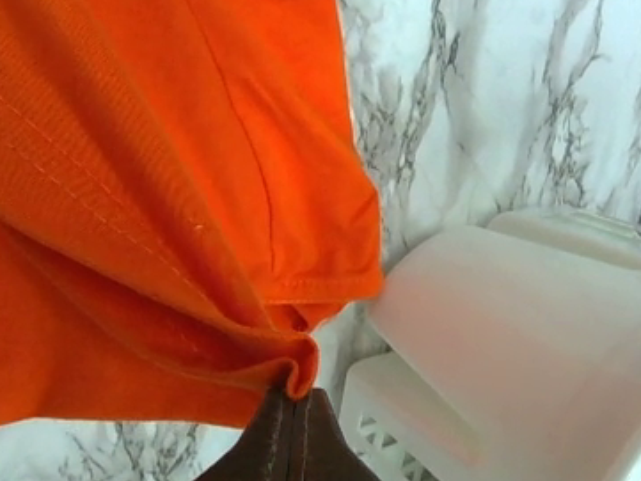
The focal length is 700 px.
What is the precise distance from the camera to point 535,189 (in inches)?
15.81

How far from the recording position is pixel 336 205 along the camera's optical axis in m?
0.291

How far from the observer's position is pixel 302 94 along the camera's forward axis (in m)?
0.264

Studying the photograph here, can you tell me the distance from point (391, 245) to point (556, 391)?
4.92 inches

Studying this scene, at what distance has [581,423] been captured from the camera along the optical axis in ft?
0.748

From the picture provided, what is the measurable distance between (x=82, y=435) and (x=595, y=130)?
12.88 inches

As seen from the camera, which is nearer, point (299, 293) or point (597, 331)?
point (597, 331)

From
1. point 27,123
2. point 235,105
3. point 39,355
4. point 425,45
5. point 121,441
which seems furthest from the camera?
point 425,45

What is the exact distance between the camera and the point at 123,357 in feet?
0.696

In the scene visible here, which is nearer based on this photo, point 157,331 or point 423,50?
point 157,331

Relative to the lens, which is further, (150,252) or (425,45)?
(425,45)

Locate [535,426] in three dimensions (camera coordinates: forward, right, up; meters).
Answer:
(0.243, 0.077, -0.066)

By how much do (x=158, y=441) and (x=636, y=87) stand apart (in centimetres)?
34.0

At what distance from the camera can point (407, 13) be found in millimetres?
300

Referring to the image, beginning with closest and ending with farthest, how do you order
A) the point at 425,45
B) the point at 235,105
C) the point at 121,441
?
the point at 235,105 → the point at 121,441 → the point at 425,45

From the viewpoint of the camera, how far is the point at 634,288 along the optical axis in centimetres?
27.3

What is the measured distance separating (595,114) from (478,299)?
17.4 cm

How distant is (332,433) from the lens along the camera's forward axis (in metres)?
0.110

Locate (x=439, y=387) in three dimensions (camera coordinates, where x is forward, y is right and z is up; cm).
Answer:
(28.4, 4.9, -6.1)

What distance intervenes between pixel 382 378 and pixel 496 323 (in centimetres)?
7.1

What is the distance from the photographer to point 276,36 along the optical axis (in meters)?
0.253

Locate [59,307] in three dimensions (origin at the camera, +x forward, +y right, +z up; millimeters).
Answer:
(212, -80, -21)
